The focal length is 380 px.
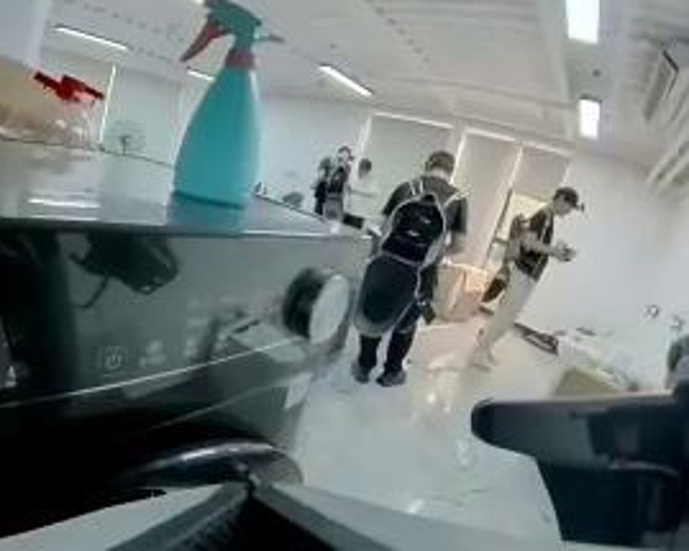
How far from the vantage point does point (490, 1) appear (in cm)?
271.5

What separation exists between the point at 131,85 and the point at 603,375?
6.158 meters

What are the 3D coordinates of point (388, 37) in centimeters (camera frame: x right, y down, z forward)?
(54.2, -248.3, 383.3)

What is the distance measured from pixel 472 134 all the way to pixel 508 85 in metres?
1.390

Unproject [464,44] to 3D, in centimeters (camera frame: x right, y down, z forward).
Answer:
(124.7, -222.5, 357.8)

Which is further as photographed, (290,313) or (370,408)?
(370,408)

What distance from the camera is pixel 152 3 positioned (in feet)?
11.617

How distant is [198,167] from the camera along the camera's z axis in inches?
13.29

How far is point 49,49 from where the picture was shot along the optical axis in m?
4.009

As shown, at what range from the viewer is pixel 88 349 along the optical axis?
0.170 m

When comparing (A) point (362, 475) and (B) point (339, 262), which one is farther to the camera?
(A) point (362, 475)

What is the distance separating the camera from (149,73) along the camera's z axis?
15.707 feet

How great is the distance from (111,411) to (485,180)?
6.000 metres

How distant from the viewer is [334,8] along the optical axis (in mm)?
3446

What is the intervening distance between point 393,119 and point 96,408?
603.6 cm

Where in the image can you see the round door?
(203, 465)

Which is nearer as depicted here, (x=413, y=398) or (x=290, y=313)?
(x=290, y=313)

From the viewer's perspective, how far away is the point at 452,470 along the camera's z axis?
1.982m
